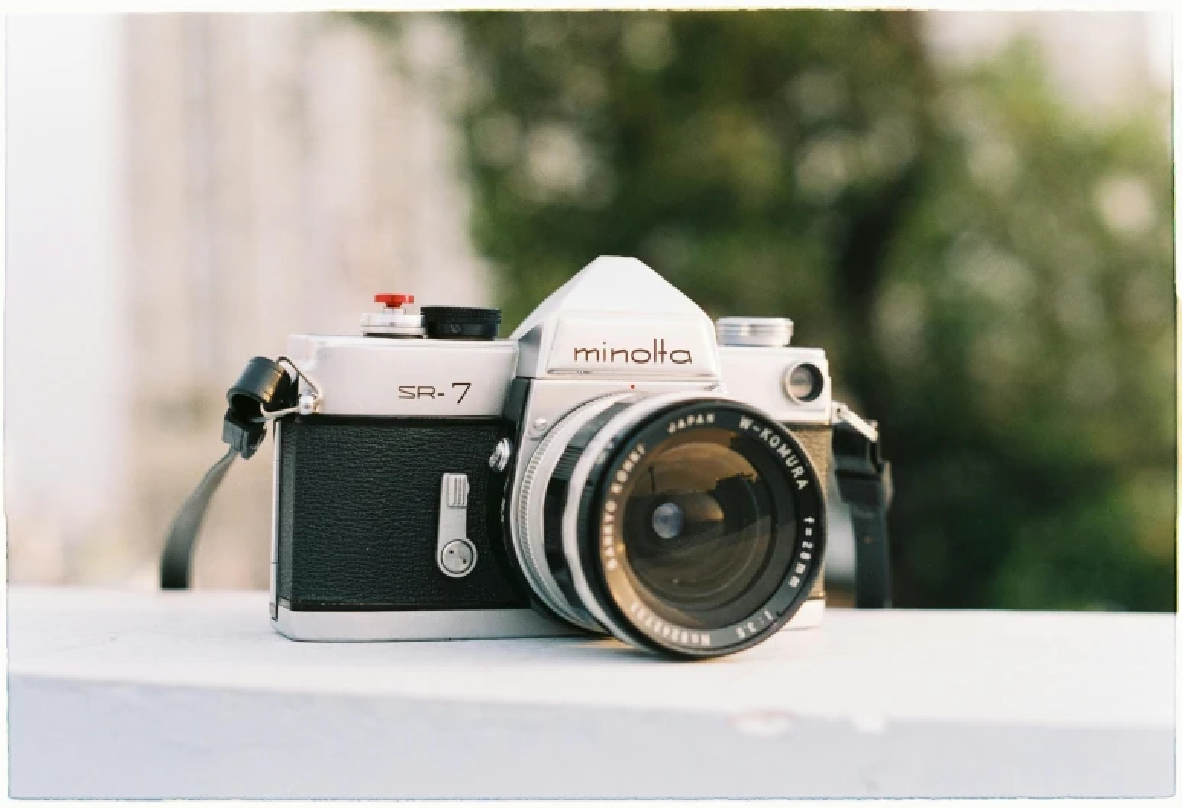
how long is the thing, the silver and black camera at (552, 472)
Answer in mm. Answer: 151 millimeters end to end.
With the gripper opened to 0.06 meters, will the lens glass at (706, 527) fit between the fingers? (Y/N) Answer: Y
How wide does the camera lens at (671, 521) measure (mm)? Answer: That'd be about 58 millimeters.
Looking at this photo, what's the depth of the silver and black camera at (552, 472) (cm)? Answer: Its depth is about 52.3 centimeters.
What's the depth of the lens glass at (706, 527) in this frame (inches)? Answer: Approximately 20.5 inches.
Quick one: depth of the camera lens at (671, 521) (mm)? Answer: Approximately 518 millimeters.
